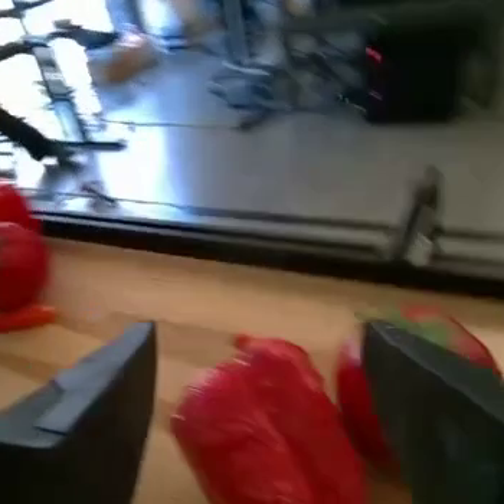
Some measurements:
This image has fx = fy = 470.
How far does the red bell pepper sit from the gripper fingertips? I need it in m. About 0.078 m straight-line.
